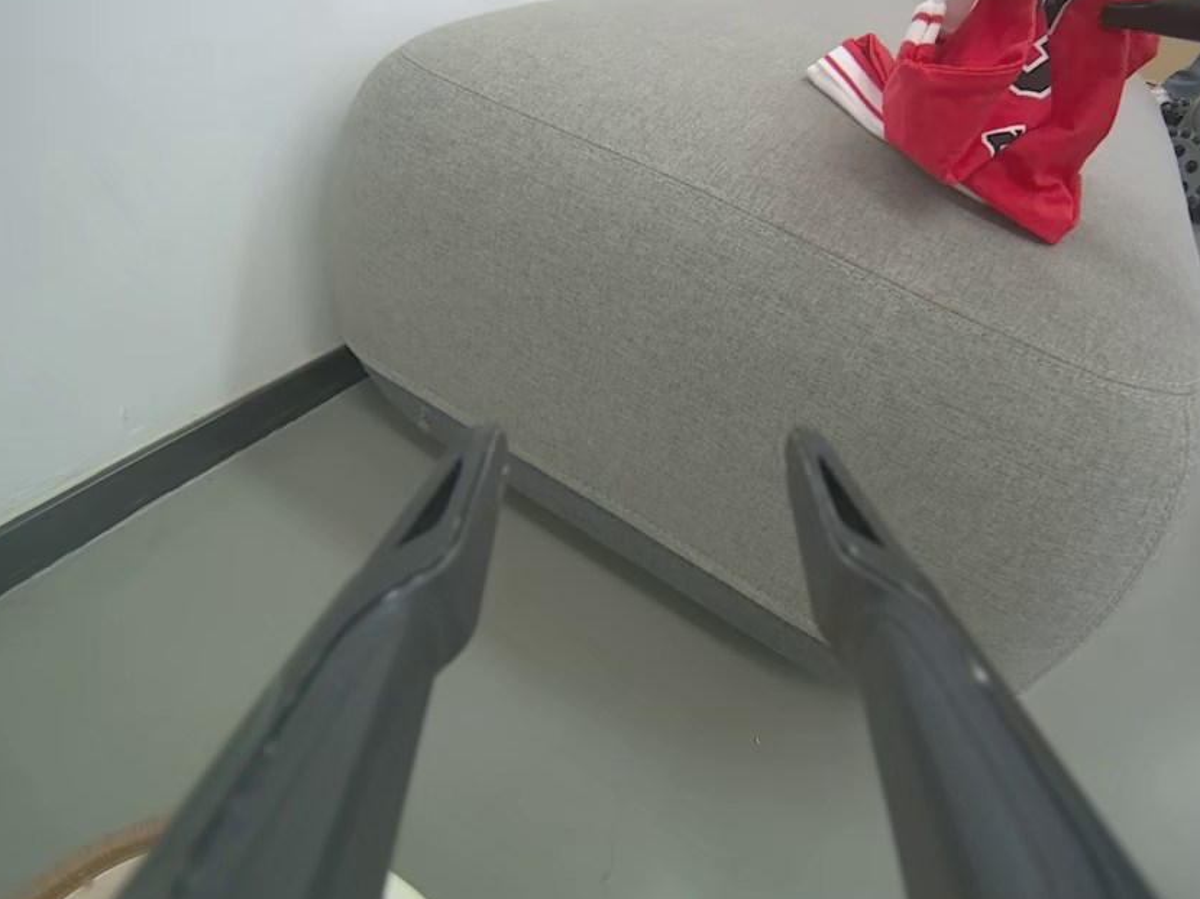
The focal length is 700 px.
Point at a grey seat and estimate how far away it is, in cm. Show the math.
Position in the image: (721, 206)
Edges: (352, 103), (1197, 471)
Size in the image = sqrt((1197 - 352)^2 + (471 - 103)^2) = 922 px
Physical size: about 50.1 cm
Depth = focal length * physical size / size in the image = 700 * 50.1 / 922 = 38.0 cm
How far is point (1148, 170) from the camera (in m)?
0.478
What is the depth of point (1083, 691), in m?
0.576
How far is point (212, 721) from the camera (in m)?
0.397
